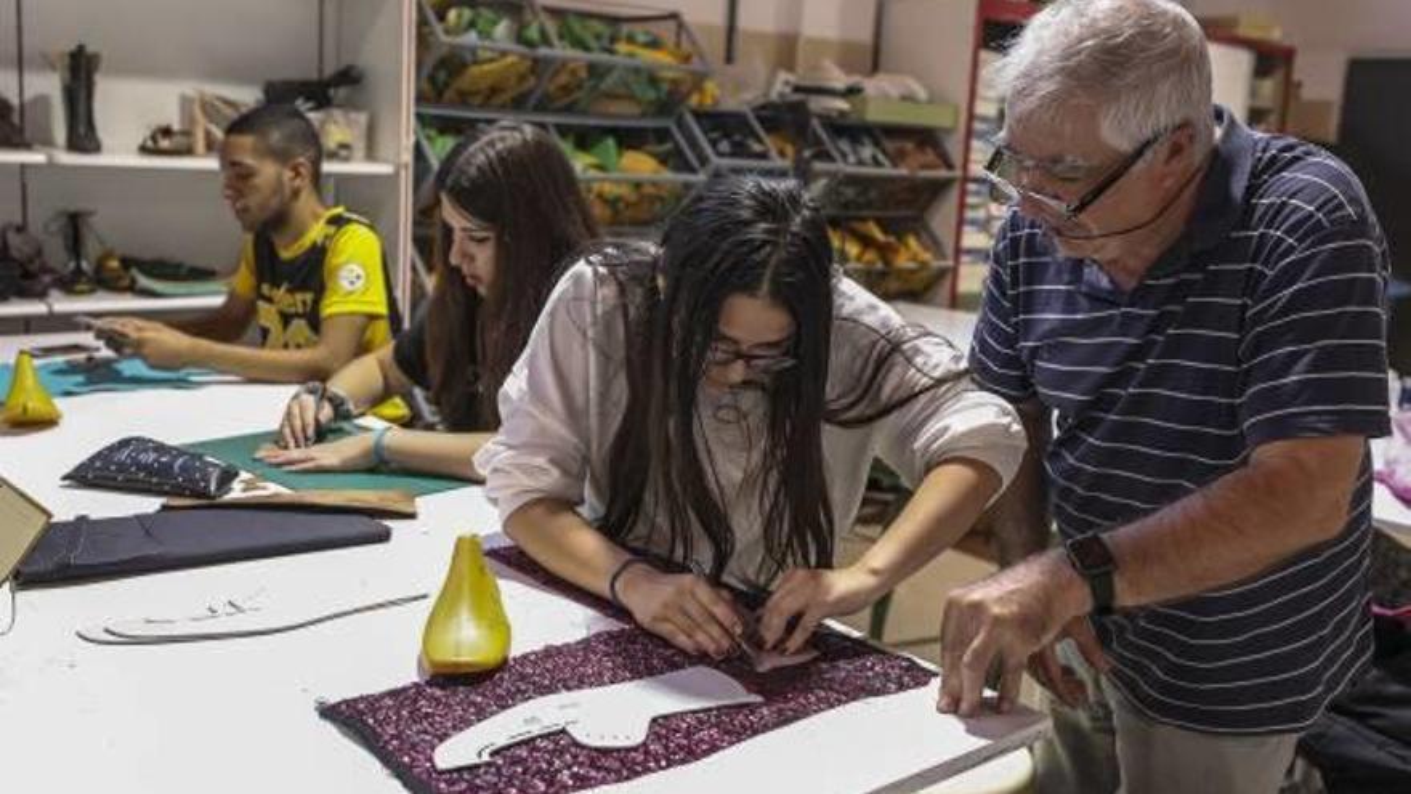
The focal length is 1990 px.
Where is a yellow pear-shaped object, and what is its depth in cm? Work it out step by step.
Pixel: (467, 618)
Edge pixels: (460, 672), (475, 536)
Apparent size = √((475 − 460)² + (672 − 536)²) = 137 px
Actual size ≈ 11.9 cm
Depth = focal length × actual size / apparent size = 1990 × 11.9 / 137 = 172.9 cm
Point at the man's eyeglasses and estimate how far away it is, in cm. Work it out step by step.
Pixel: (1067, 210)
Edge pixels: (990, 186), (1172, 130)
Apparent size = √((1172 − 990)² + (186 − 130)²) = 190 px
Actual size ≈ 18.1 cm
Depth = focal length × actual size / apparent size = 1990 × 18.1 / 190 = 189.6 cm
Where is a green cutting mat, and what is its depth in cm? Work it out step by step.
Pixel: (319, 478)
Edge pixels: (181, 446), (467, 485)
Apparent size = √((467 − 181)² + (485 − 446)²) = 289 px
Actual size ≈ 34.3 cm
Depth = focal length × actual size / apparent size = 1990 × 34.3 / 289 = 236.2 cm
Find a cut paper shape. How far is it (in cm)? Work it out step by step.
Pixel: (238, 619)
Edge pixels: (80, 636), (424, 597)
Apparent size = √((424 − 80)² + (636 − 597)²) = 346 px
Actual size ≈ 31.5 cm
Depth = focal length × actual size / apparent size = 1990 × 31.5 / 346 = 181.2 cm
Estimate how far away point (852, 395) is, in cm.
197.6
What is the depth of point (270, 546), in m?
2.024
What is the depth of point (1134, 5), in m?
1.797
